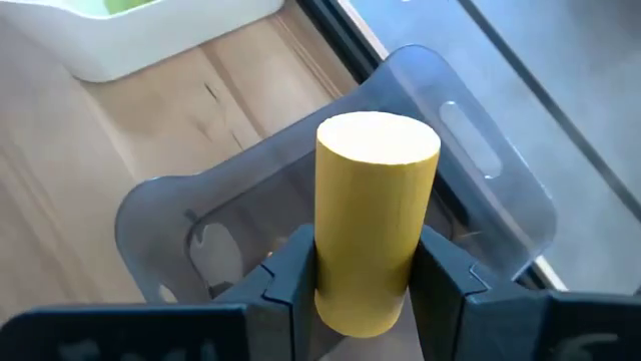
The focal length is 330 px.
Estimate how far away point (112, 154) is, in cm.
21.7
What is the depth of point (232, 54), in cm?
25.7
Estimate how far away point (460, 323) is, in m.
0.066
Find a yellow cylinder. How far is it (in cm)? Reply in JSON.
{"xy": [377, 146], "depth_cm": 7.2}
